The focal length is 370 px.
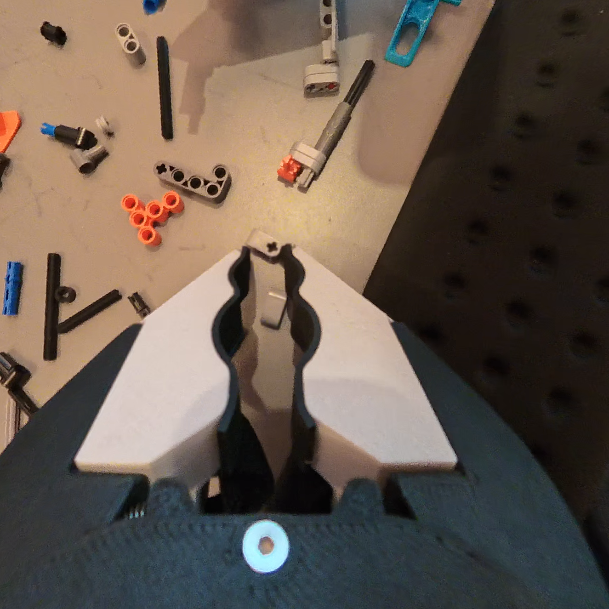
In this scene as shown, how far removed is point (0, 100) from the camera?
15.7cm

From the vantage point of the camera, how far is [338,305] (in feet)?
0.335

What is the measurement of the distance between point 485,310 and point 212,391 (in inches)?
4.14

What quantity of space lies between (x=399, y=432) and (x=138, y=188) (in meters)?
0.148

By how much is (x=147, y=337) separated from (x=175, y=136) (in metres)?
0.113

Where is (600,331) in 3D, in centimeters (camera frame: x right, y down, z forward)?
(10.1, 0.9, 14.0)

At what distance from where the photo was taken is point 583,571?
0.184 ft

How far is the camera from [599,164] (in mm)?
142

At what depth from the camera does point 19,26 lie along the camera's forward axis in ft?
0.519

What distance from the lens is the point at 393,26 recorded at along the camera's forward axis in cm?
16.3

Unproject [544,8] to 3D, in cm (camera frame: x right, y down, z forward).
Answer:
(8.9, -11.2, 14.4)

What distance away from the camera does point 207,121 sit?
0.524ft

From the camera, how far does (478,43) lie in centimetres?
15.6

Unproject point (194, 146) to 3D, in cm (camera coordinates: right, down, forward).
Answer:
(-5.0, -7.1, 15.9)

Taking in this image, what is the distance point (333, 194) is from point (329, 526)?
0.436 ft

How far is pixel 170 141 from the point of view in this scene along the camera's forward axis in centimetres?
15.9

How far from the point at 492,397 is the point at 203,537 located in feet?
0.384
